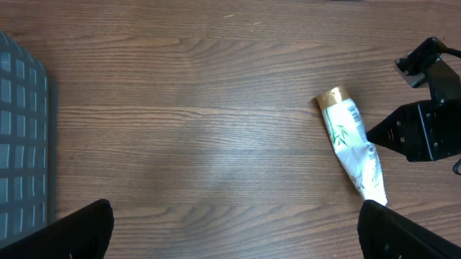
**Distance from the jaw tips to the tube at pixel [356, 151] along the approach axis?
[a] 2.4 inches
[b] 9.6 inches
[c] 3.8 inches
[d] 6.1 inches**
b

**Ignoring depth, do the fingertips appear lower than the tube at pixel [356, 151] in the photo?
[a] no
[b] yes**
b

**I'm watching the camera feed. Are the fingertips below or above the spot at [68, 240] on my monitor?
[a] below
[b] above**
b

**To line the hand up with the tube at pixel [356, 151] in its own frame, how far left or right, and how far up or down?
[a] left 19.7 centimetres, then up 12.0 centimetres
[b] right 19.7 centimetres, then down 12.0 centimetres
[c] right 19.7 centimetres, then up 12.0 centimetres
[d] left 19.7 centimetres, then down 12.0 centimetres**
b

